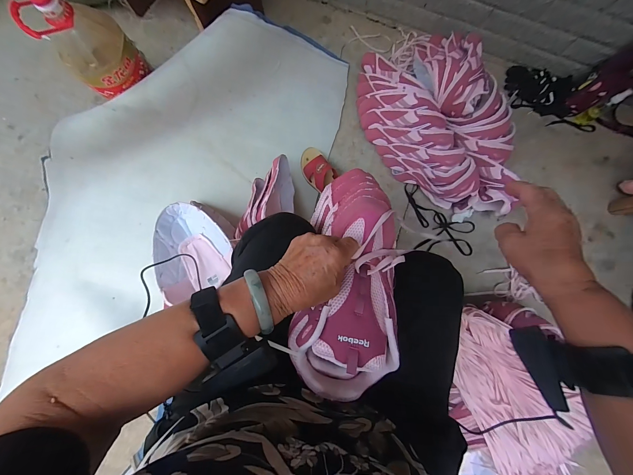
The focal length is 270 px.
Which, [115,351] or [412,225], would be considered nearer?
[115,351]

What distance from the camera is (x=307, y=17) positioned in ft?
3.092

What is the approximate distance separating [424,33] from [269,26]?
50.8 centimetres

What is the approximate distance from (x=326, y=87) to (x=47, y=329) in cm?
107.7

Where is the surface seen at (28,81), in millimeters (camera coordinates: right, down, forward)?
(-934, -506, 866)

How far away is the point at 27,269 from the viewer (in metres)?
0.799

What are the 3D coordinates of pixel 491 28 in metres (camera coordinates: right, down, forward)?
(0.507, -0.603, 0.772)

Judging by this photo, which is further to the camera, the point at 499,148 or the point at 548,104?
the point at 548,104

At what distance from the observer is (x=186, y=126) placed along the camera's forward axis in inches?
30.05

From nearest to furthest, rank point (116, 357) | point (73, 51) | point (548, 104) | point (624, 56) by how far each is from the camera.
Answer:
point (116, 357) < point (73, 51) < point (624, 56) < point (548, 104)

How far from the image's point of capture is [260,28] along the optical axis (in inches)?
27.42

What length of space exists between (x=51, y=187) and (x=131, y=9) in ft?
2.002

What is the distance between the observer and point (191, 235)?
1.964 feet

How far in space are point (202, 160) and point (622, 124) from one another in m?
1.285

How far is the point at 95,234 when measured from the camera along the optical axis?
793mm

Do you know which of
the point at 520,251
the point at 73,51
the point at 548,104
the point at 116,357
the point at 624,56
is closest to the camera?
the point at 116,357

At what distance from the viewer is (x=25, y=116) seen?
858mm

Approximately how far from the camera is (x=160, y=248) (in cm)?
55.3

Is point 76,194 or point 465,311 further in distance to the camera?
point 76,194

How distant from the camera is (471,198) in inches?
29.59

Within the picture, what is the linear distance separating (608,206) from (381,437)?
954 mm

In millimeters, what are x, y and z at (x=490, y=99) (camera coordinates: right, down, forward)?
(455, -359, 697)

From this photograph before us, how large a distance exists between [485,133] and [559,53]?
33.1 cm
